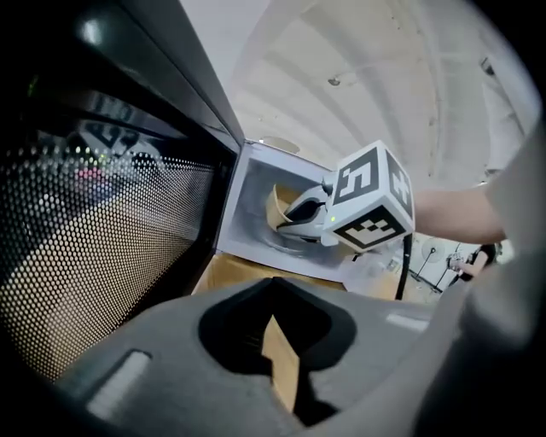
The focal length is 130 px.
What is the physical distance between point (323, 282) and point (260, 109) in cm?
527.3

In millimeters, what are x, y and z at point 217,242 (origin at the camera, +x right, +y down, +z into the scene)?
(-114, 59, 251)

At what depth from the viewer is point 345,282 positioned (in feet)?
0.99

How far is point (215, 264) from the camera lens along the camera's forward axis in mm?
247

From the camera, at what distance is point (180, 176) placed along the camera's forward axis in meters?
0.09

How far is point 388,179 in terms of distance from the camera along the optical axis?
0.07 meters

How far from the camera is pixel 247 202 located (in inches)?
9.99

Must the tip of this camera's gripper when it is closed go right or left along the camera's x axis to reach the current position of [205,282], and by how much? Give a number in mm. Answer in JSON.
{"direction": "left", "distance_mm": 124}

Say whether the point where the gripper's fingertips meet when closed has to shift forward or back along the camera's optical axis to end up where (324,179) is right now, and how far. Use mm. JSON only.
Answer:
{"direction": "forward", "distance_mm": 43}

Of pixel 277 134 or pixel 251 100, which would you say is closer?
pixel 251 100

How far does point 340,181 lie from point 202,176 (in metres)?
0.15

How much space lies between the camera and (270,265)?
11.28 inches

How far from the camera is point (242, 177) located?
9.27 inches

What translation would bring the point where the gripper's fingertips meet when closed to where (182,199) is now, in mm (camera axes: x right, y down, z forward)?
(-96, -68, 2)

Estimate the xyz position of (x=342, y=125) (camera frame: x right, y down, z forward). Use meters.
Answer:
(2.278, -2.893, 3.414)

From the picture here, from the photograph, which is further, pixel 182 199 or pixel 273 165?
pixel 273 165

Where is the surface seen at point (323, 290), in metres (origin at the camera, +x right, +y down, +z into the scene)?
(0.033, 0.050, 0.074)

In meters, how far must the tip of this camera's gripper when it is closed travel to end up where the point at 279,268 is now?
0.19

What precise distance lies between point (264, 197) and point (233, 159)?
0.313 ft

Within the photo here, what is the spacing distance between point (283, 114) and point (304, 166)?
16.259ft

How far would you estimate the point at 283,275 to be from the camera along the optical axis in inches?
11.30

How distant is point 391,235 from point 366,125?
470.4cm

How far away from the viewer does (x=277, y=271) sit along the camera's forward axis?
0.29m

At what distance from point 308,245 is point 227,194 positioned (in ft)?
0.68

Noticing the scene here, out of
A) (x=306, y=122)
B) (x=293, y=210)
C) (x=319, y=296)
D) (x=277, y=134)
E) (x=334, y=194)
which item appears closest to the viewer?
(x=319, y=296)

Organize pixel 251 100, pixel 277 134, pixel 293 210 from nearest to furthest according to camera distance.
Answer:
1. pixel 293 210
2. pixel 251 100
3. pixel 277 134

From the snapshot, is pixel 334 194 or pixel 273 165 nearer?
pixel 334 194
